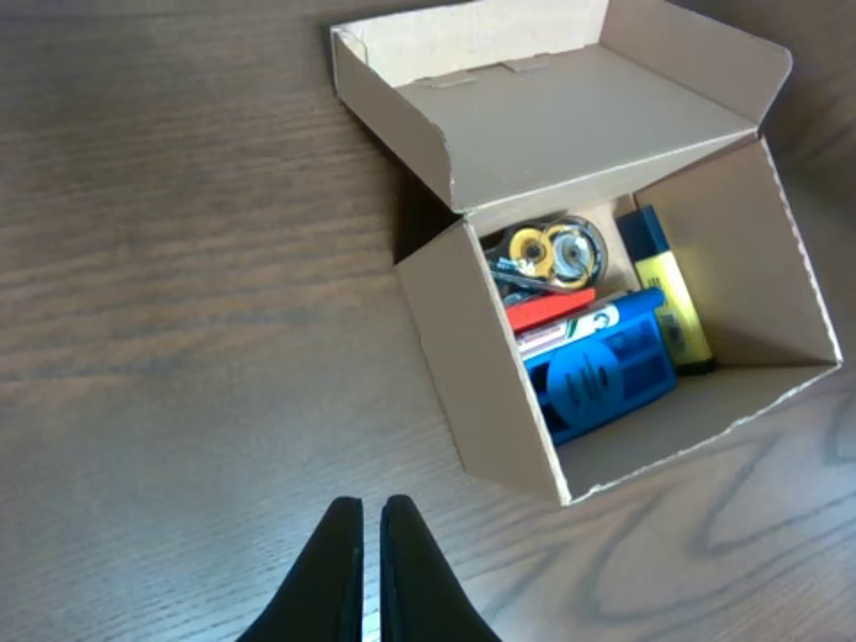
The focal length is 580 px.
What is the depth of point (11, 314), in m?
0.29
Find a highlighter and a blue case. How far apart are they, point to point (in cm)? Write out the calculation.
Highlighter: at (639, 225), depth ~ 38.1 cm
Blue case: at (607, 373), depth ~ 34.9 cm
Difference across the image ~ 10.1 cm
Depth difference = 38.1 - 34.9 = 3.2 cm
Total distance = sqrt(difference across the image**2 + depth difference**2) = sqrt(10.1**2 + 3.2**2) = 10.6 cm
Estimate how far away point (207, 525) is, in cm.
30.3
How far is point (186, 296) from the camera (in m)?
0.31
